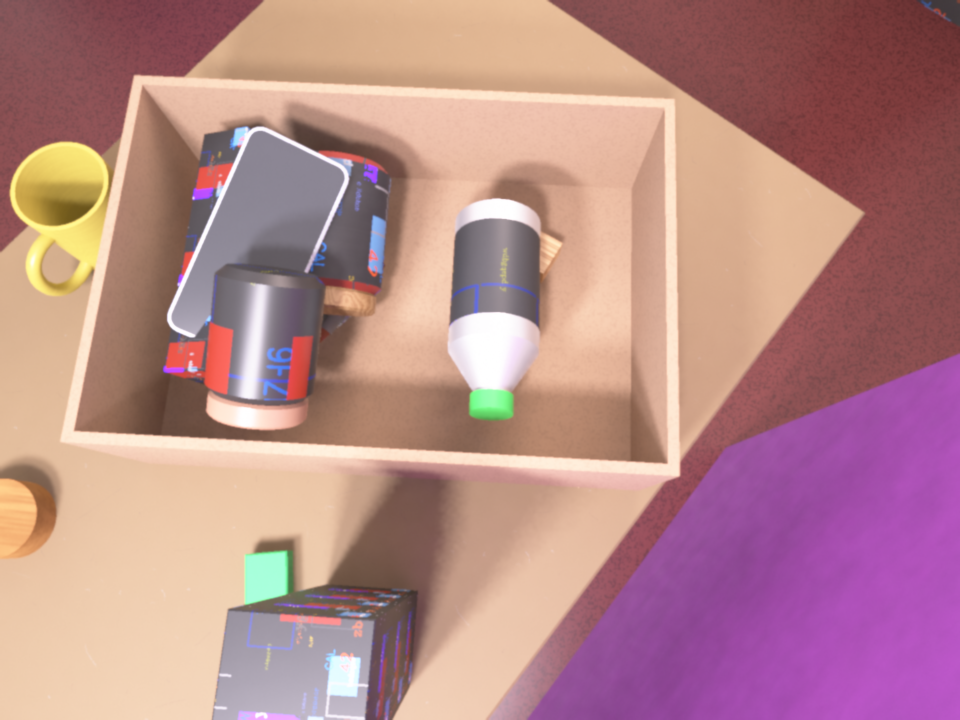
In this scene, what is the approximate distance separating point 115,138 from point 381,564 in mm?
1372

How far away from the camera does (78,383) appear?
0.450m

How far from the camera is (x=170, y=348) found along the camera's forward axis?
484mm

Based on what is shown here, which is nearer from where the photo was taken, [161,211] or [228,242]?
[228,242]

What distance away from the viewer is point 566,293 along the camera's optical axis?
0.586 meters

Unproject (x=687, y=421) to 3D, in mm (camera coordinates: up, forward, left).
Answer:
(-48, 562, -163)

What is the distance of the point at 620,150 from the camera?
55.2 cm

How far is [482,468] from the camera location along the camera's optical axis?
0.454 meters

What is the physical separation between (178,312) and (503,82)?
35.0 cm

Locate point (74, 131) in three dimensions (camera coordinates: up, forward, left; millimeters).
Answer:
(490, 1537, 870)

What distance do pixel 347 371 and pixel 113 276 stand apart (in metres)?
0.179

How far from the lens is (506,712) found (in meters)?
1.245

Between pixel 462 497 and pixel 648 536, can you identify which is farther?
pixel 648 536

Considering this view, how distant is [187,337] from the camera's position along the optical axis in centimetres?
48.2

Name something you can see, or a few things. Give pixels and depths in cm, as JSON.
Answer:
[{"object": "box", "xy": [318, 655], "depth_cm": 32.4}, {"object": "mug", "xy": [60, 200], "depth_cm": 56.5}]

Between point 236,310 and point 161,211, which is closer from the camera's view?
point 236,310

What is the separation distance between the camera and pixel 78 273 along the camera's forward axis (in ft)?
1.865

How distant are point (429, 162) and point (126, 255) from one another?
240 millimetres
